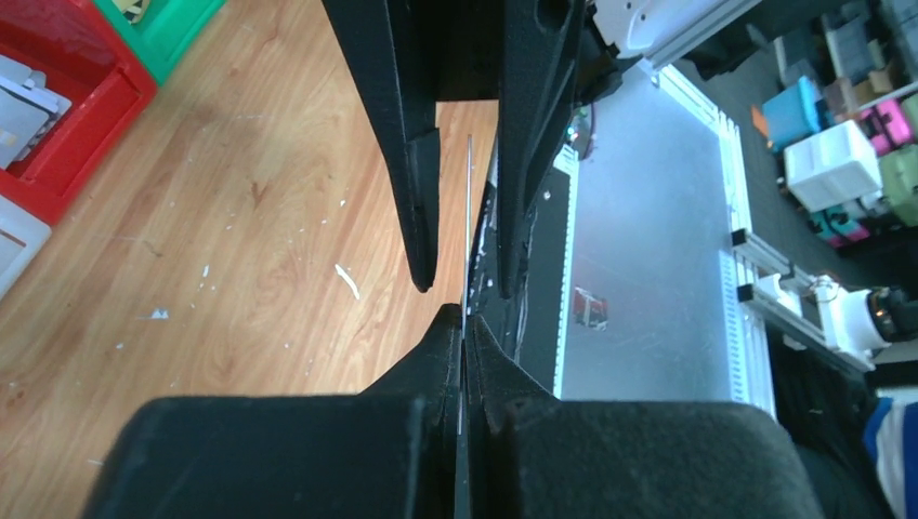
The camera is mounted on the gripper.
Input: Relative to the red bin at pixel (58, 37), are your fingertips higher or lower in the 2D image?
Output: lower
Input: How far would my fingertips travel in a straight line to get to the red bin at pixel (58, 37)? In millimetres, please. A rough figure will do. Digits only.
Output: 334
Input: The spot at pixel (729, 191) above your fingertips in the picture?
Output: yes
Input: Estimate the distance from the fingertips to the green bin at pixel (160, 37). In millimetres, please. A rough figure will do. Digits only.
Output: 325
